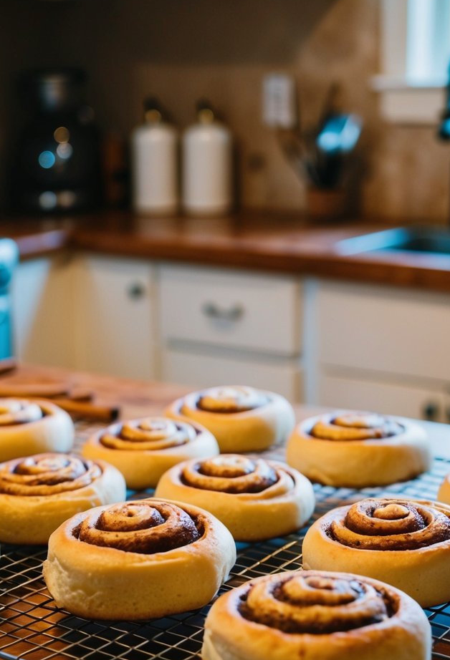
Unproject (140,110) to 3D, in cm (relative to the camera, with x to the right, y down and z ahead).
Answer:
(-31, -79, 366)

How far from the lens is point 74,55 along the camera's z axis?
3.77 m

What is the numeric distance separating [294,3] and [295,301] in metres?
1.15

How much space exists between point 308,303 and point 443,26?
1039 millimetres

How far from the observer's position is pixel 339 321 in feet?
8.25

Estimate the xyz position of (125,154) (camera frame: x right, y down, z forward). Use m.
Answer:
(-0.35, -0.61, 3.53)

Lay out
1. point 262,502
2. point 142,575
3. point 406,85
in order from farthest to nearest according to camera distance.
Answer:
1. point 406,85
2. point 262,502
3. point 142,575

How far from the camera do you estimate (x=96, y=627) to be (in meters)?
0.92

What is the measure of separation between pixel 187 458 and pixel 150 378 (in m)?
1.69

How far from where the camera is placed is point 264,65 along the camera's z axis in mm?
3313

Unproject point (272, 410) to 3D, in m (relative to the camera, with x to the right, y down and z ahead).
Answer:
(0.07, 0.11, 1.39)

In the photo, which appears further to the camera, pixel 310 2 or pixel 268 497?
pixel 310 2

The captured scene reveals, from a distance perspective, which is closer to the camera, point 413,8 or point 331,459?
point 331,459

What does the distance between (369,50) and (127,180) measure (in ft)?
3.13

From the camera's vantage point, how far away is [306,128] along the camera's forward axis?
129 inches

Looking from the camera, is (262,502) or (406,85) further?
(406,85)

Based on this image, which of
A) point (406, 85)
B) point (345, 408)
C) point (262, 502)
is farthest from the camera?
point (406, 85)

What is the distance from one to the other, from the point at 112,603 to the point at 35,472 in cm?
29

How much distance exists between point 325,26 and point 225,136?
1.53 feet

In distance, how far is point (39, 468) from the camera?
115 centimetres

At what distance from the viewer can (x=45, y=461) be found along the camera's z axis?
1.17 m

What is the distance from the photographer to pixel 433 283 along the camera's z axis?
2.32 m

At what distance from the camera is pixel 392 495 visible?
119 centimetres
